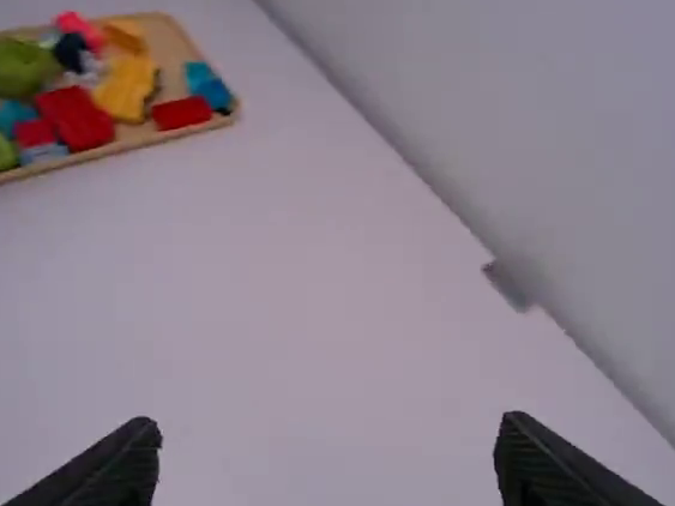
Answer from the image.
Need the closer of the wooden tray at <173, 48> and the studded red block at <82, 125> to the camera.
studded red block
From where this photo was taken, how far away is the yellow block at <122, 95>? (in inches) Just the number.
21.9
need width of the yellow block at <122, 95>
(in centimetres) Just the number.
5.7
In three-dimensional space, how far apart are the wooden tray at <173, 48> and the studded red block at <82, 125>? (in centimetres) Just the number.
22.2
